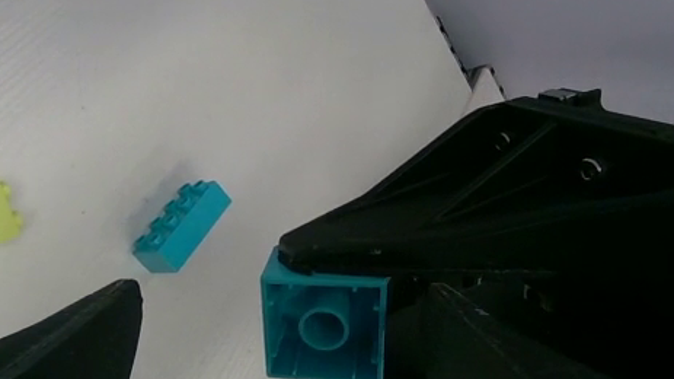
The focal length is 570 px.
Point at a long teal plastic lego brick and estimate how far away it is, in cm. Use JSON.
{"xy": [323, 318], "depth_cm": 15.0}
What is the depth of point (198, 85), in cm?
39.9
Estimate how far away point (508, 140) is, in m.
0.167
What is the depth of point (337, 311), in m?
0.143
